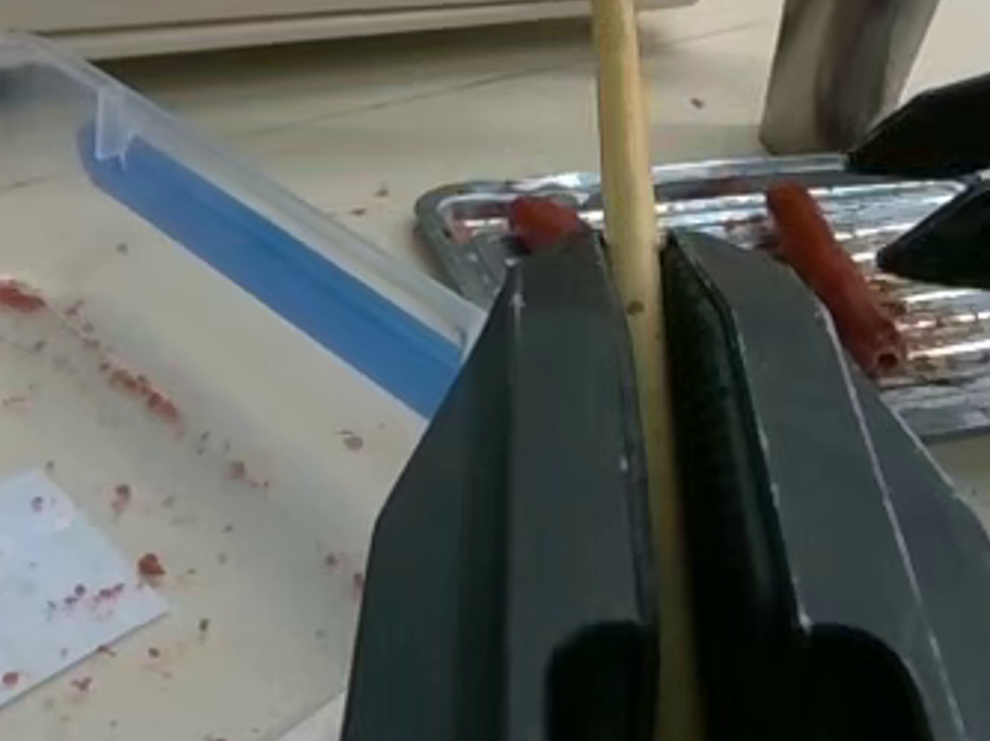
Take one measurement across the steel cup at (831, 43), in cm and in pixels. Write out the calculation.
Physical span ≈ 5.2 cm
Edges: (780, 34), (912, 59)
Span in the image = √((912 − 780)² + (59 − 34)²) = 134 px
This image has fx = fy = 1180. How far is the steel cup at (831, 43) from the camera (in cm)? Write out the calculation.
Distance from the camera = focal length × physical span ÷ span in the image = 1180 × 5.2 ÷ 134 = 45.8 cm
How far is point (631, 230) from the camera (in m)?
0.098
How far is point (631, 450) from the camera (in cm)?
6.7
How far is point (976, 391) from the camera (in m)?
0.326
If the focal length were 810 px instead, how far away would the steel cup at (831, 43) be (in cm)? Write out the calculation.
Distance from the camera = focal length × physical span ÷ span in the image = 810 × 5.2 ÷ 134 = 31.4 cm
